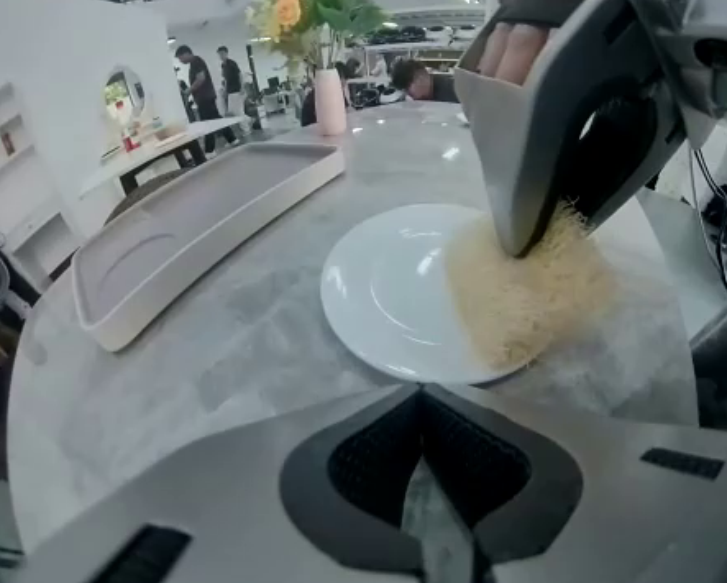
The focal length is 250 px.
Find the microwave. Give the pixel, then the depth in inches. I can't spot any microwave.
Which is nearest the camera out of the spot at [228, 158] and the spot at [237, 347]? The spot at [237, 347].
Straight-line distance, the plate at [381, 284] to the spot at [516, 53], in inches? 5.9 inches.
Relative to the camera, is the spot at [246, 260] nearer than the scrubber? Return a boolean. False
